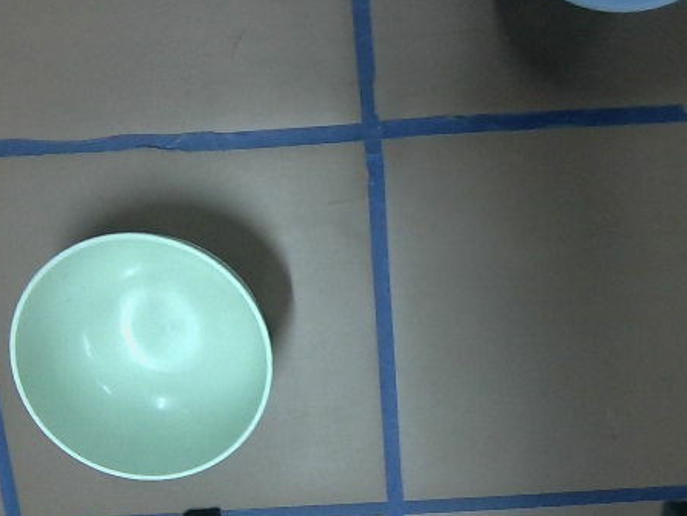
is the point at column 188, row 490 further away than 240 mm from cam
Yes
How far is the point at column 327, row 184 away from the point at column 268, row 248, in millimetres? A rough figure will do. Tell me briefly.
Looks like 52 mm.
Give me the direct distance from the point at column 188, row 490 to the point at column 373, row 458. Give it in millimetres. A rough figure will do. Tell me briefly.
It comes to 119 mm.
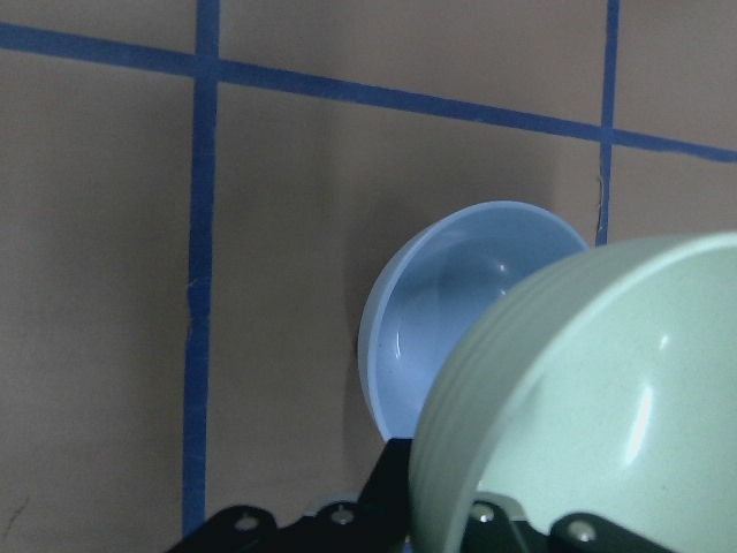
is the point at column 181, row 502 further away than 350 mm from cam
No
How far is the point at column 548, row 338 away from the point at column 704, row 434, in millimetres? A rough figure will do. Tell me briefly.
Looks like 94 mm.
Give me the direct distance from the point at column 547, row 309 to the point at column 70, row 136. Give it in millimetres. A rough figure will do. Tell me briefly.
It comes to 201 mm.
